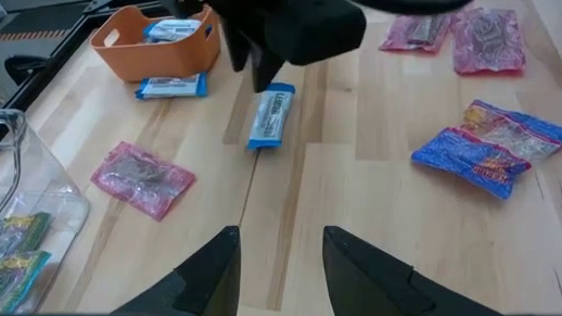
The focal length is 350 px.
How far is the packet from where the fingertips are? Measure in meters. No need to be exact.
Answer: Roughly 0.25 metres
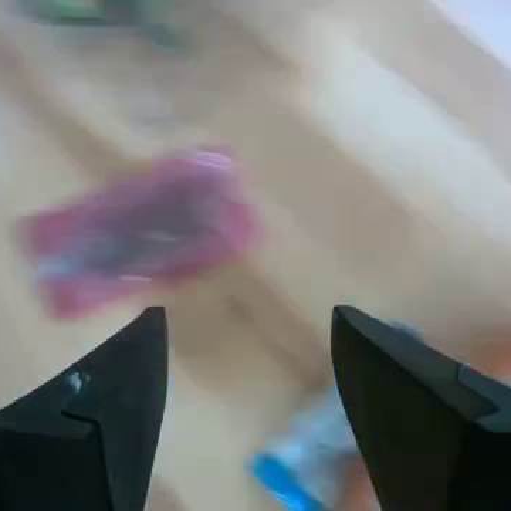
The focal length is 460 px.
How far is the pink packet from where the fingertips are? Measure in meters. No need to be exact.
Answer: Roughly 0.13 metres
